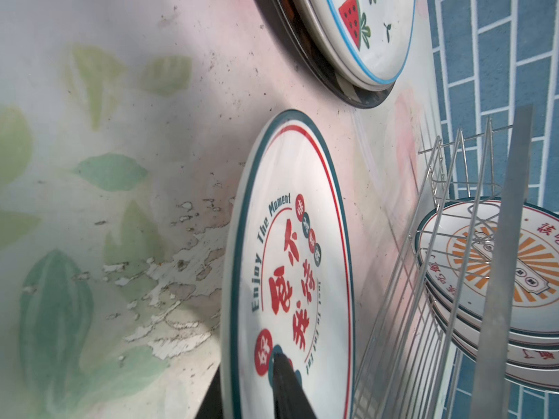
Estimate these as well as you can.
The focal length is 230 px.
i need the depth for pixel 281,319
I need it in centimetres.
It's about 11.4 centimetres away.

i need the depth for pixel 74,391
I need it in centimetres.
It's about 8.4 centimetres away.

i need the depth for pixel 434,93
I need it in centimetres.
It's about 45.7 centimetres away.

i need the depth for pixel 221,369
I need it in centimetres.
It's about 6.0 centimetres away.

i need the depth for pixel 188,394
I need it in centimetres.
It's about 12.0 centimetres away.

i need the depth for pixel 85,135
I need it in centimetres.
It's about 9.0 centimetres away.

